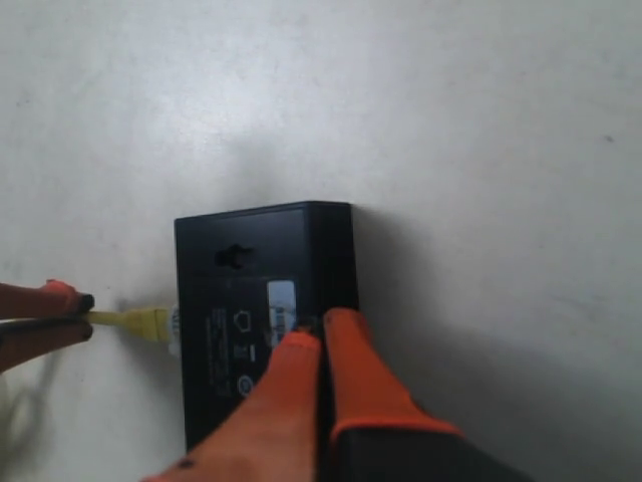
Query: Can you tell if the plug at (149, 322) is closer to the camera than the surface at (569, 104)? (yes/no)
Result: no
